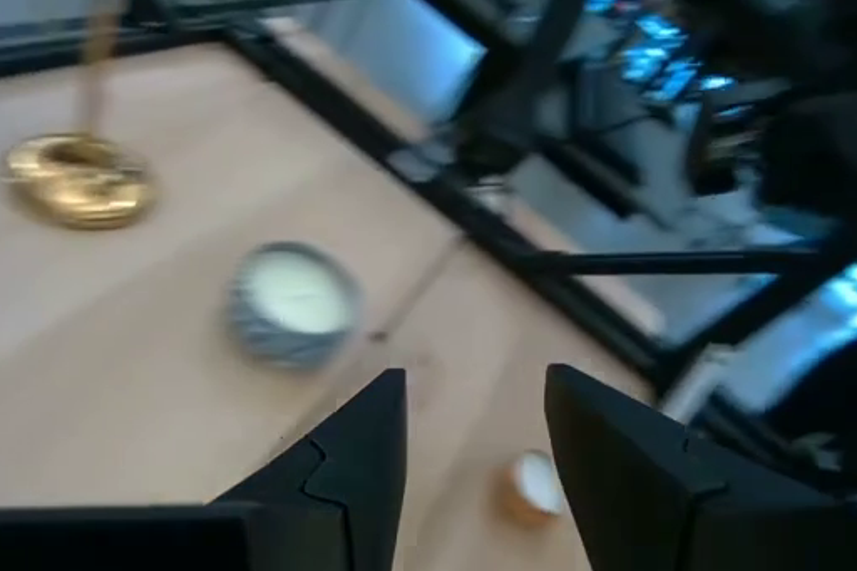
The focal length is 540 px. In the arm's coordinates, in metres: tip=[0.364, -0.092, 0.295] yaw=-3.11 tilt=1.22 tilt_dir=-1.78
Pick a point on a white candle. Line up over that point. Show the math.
White candle: pixel (300, 298)
Spot straight below the gripper: below the picture
Gap right in the picture ≈ -0.007 m
Gap up in the picture ≈ 0.125 m
Picture right, in the arm's axes = (cos(yaw), sin(yaw)) = (cos(-3.11), sin(-3.11)) = (-1.000, -0.032)
Picture up, in the arm's axes = (-sin(yaw), cos(yaw)) = (0.032, -1.000)
Move = gap right · picture right + gap up · picture up = -0.007 · (-1.000, -0.032) + 0.125 · (0.032, -1.000) = (0.011, -0.125) m
Target = tip + move = (0.364, -0.092) + (0.011, -0.125) = (0.375, -0.217) m
Length of the move = √(0.011² + (-0.125)²) = 0.125 m
Lined up before the move (within 0.02 m)? 0.125 ≥ 0.02, so no
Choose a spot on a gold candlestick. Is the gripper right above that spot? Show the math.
Gold candlestick: pixel (76, 176)
Spot straight below the gripper: below the picture
Gap right in the picture ≈ -0.125 m
Gap up in the picture ≈ 0.164 m
Picture right, in the arm's axes = (cos(yaw), sin(yaw)) = (cos(-3.11), sin(-3.11)) = (-1.000, -0.032)
Picture up, in the arm's axes = (-sin(yaw), cos(yaw)) = (0.032, -1.000)
Move = gap right · picture right + gap up · picture up = -0.125 · (-1.000, -0.032) + 0.164 · (0.032, -1.000) = (0.130, -0.160) m
Target = tip + move = (0.364, -0.092) + (0.130, -0.160) = (0.494, -0.252) m
Length of the move = √(0.130² + (-0.160)²) = 0.206 m
Lined up (within 0.02 m)? 0.206 ≥ 0.02, so no
